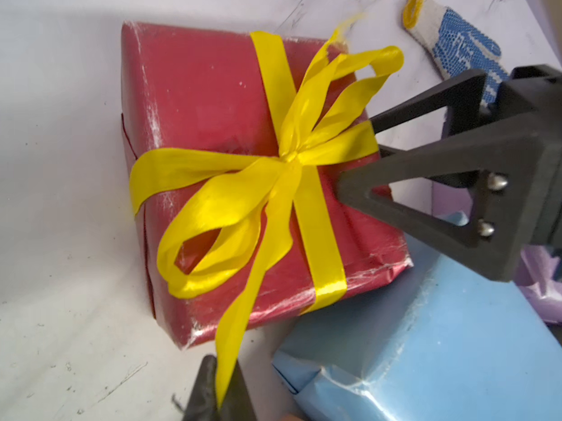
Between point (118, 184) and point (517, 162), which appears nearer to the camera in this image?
point (517, 162)

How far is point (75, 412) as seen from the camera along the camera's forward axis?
5.66 inches

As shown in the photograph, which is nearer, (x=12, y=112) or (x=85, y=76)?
(x=12, y=112)

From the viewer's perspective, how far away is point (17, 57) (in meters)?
0.161

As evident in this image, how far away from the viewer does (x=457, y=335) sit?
17.9cm

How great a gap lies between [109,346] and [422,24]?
1.434ft

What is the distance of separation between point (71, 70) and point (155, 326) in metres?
0.164

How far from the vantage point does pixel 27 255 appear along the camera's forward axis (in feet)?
0.475

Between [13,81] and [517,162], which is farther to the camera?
[13,81]

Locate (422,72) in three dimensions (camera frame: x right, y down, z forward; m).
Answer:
(0.154, -0.146, 0.375)

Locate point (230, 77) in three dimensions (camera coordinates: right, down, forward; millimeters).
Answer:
(-25, -61, 145)

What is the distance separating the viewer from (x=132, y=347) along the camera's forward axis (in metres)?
0.164

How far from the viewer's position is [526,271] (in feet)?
0.776

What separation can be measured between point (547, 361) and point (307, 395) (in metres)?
0.145

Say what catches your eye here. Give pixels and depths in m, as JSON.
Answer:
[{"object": "dark red gift box", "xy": [200, 101], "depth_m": 0.134}, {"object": "yellow ribbon bow", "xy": [290, 157], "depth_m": 0.144}]

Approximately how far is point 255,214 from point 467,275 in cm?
13.5

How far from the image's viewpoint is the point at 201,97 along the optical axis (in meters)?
0.134

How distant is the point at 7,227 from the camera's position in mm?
142
